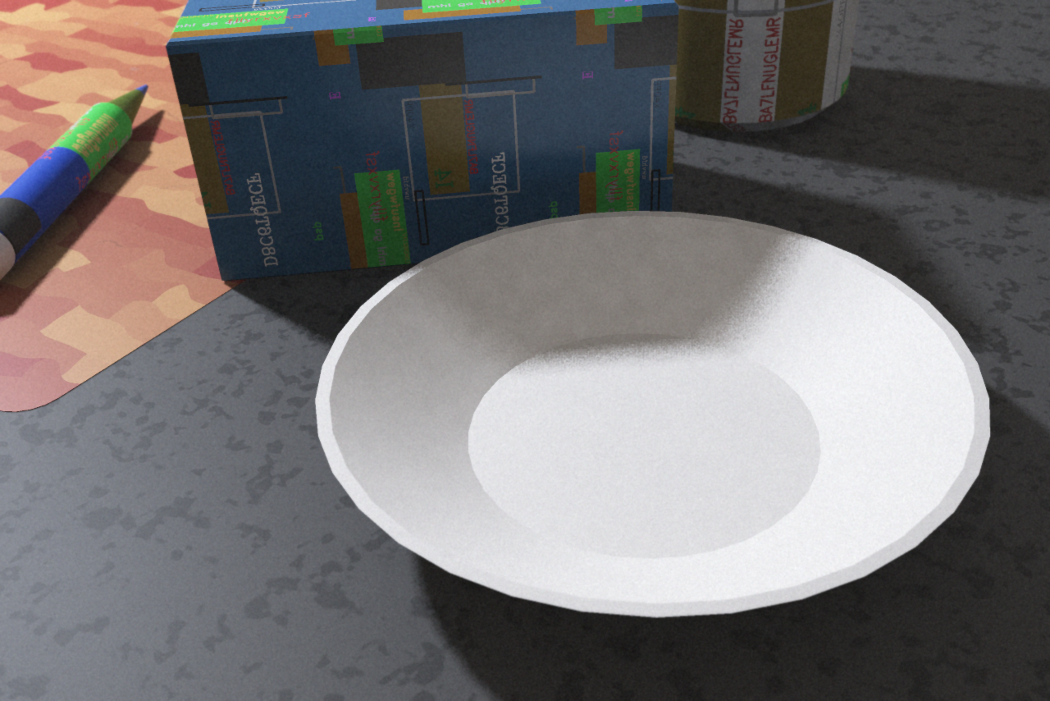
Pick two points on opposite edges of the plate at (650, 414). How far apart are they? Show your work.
True size ~ 13.9 cm
Edge pixels: (317, 414), (988, 414)
Size in pixels = 988 - 317 = 671 px
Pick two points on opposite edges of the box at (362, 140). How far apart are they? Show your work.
True size ~ 13.5 cm
Edge pixels: (188, 140), (673, 140)
Size in pixels = 673 - 188 = 485 px
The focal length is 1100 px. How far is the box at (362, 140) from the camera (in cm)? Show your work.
Distance from the camera = focal length * true size / size in pixels = 1100 * 13.5 / 485 = 30.6 cm
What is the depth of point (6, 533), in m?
0.24
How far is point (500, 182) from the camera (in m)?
0.32
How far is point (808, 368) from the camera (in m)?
0.27
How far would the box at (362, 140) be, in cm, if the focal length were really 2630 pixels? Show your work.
Distance from the camera = focal length * true size / size in pixels = 2630 * 13.5 / 485 = 73.2 cm
